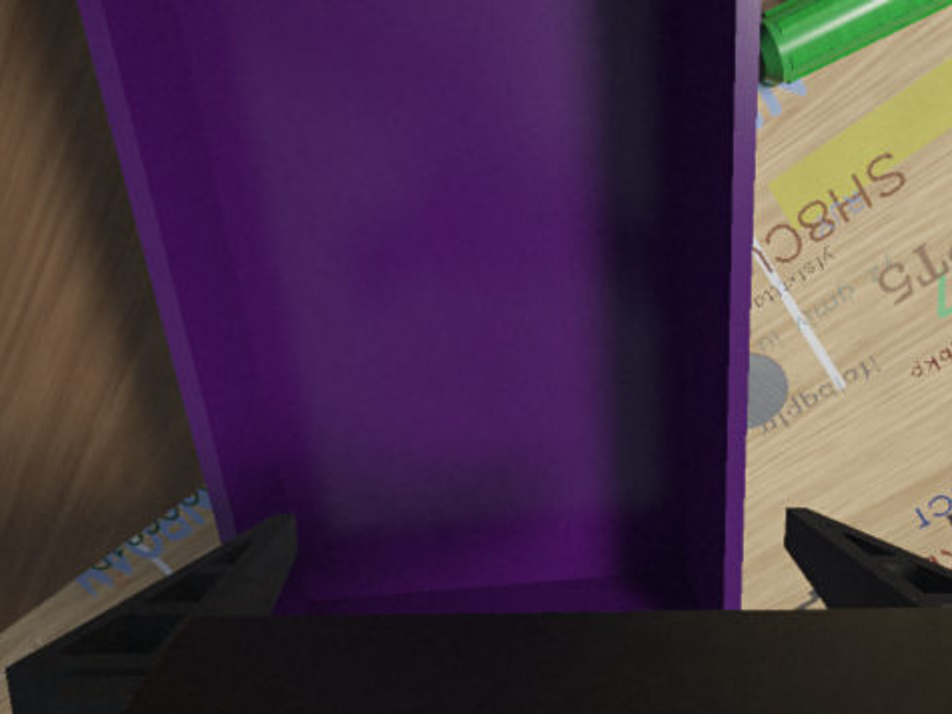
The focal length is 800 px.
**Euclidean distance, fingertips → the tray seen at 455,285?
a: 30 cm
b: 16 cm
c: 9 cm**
c

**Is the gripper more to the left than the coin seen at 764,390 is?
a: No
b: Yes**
b

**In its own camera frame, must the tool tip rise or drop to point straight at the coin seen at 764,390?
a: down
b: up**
b

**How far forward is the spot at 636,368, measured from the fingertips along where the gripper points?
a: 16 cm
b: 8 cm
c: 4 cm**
b

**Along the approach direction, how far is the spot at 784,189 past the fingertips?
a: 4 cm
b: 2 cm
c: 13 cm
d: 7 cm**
d

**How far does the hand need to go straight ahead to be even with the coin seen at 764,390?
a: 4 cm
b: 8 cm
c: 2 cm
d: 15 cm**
b

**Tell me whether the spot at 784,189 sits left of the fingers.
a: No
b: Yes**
a

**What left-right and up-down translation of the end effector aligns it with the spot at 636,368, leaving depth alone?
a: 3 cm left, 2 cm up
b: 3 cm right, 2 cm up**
b

